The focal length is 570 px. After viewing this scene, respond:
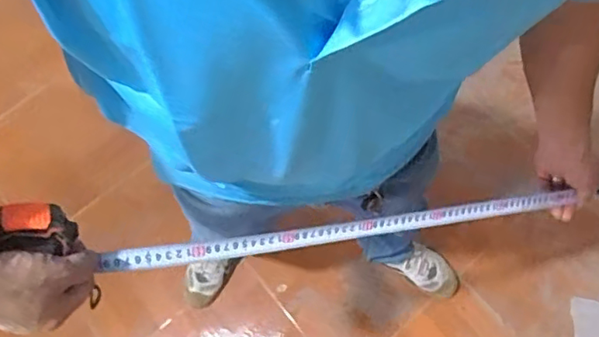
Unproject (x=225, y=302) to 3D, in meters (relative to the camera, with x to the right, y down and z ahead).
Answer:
(-0.182, 0.333, 1.440)

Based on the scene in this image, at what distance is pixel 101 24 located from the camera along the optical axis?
0.30 m

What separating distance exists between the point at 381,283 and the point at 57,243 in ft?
3.40

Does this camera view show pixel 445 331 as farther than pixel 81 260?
Yes

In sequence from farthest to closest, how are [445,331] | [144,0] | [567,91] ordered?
1. [445,331]
2. [567,91]
3. [144,0]

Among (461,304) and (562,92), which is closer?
(562,92)

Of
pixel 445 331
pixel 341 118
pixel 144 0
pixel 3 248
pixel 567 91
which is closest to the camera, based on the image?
pixel 144 0

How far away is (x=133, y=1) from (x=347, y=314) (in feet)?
4.06

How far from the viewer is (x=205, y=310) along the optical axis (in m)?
1.44

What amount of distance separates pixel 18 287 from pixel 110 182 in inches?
48.52

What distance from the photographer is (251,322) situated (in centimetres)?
144.6

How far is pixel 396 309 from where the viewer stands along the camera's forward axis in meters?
1.41

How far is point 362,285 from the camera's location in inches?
56.33

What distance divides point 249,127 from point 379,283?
1.11m

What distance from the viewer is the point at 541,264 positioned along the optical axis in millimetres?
1375

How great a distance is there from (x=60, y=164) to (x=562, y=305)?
1344 millimetres

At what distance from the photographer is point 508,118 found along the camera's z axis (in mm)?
1284

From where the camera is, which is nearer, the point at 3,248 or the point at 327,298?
the point at 3,248

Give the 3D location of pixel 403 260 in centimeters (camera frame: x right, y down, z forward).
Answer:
(25.0, 21.7, 133.7)

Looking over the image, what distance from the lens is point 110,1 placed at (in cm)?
28.0

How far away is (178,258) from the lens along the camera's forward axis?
0.59 metres

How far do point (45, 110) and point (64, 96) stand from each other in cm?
7.2

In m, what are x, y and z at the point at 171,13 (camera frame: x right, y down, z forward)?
(-0.063, -0.076, 0.281)
